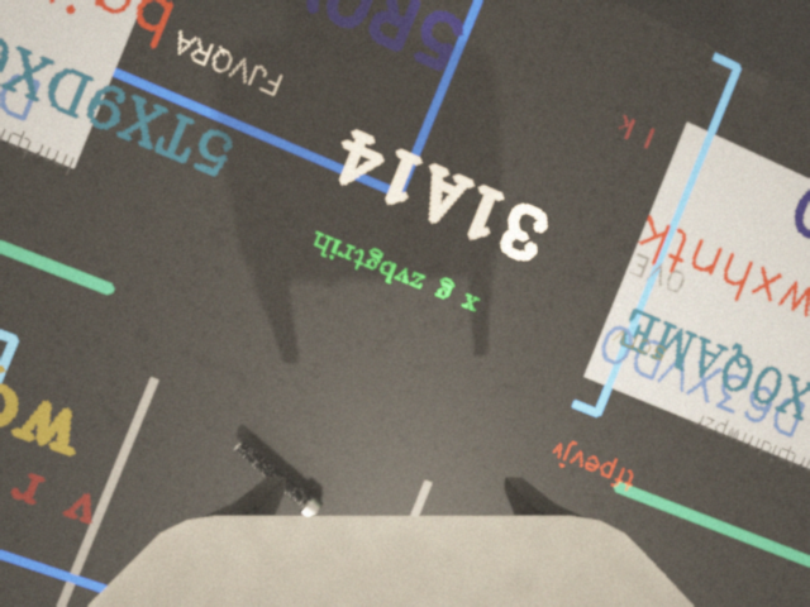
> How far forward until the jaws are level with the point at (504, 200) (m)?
0.045 meters
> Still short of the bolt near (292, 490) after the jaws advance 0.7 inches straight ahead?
yes
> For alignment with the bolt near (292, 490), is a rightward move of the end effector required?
no
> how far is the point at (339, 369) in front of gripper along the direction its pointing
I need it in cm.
4.1 centimeters
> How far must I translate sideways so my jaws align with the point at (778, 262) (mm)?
right by 186 millimeters
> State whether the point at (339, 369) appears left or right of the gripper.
left
